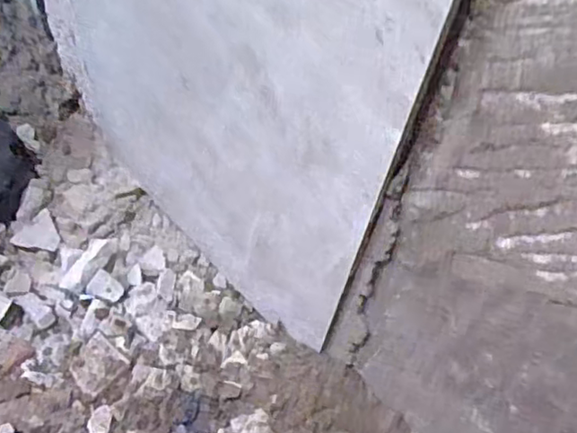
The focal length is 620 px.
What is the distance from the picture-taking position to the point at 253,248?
2.332 feet

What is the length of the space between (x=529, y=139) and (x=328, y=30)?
14.4 cm

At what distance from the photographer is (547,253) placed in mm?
405

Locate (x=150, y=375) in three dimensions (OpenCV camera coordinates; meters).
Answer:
(-0.172, 0.197, 0.739)

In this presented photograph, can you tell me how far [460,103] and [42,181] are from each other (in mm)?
698

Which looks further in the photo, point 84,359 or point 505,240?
point 84,359

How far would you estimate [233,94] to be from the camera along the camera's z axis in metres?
0.574

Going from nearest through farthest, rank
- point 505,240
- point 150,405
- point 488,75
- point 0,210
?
point 488,75, point 505,240, point 150,405, point 0,210

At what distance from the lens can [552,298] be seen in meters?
0.418

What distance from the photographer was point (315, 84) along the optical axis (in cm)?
46.8

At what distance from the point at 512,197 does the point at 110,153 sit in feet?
2.253

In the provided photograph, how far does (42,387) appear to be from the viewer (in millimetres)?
734

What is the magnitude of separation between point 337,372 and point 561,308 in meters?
0.324

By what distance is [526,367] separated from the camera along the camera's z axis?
0.464m

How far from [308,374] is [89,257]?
0.356m

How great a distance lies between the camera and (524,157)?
382 mm

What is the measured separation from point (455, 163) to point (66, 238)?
60.4 cm

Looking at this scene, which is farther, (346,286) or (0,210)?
(0,210)

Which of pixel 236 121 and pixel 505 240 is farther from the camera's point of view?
pixel 236 121

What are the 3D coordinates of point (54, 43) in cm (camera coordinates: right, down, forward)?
(-34.4, -24.8, 92.5)

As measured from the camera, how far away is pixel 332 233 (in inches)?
21.74

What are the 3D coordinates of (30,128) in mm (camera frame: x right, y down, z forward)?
(-416, -138, 991)

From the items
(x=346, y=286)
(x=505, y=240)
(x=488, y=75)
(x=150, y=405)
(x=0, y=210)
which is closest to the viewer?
(x=488, y=75)
